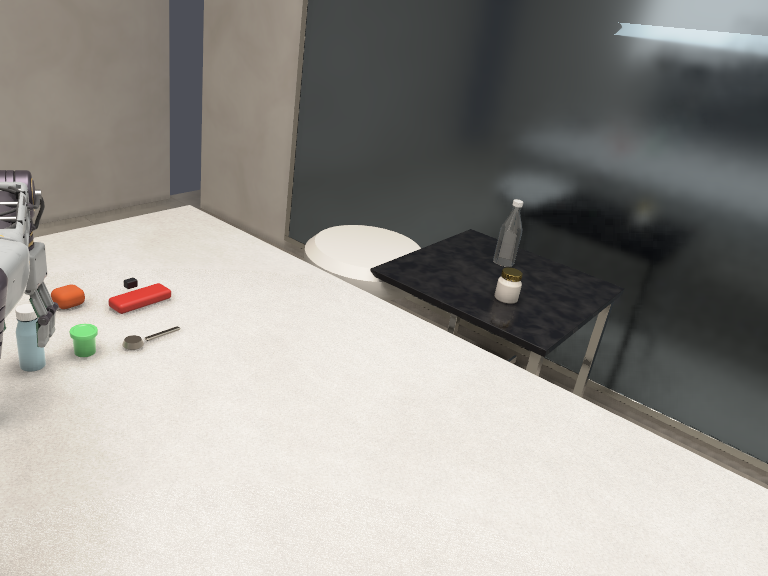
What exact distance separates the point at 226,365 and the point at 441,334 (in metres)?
0.50

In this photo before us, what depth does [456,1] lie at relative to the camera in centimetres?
245.6

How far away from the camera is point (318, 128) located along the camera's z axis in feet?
10.02

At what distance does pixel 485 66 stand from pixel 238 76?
1439 millimetres

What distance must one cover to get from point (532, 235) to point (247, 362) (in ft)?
5.02

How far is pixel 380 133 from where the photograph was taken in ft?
9.32

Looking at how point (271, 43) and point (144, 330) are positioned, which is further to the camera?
point (271, 43)

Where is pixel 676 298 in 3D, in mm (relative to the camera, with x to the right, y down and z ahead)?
(1006, 36, 2252)

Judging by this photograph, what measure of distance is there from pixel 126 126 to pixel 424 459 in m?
3.23

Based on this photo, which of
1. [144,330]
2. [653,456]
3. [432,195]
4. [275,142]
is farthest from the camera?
[275,142]

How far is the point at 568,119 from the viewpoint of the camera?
2315 mm

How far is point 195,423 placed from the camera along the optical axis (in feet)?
3.65

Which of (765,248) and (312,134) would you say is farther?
(312,134)

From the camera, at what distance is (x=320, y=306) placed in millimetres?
1545

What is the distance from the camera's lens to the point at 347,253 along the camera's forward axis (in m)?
2.10

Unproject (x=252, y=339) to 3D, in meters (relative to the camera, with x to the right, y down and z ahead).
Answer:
(-0.276, 0.108, 1.374)

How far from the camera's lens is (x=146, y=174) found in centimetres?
392.1

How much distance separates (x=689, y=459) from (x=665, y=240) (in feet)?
3.87

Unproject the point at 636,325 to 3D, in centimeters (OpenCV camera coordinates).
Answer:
(91.2, 13.5, 236.6)

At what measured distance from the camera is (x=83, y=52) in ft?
11.01

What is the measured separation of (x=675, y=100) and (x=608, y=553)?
160.0 centimetres

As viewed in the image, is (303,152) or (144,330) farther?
(303,152)

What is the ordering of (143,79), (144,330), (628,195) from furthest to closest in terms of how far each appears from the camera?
1. (143,79)
2. (628,195)
3. (144,330)
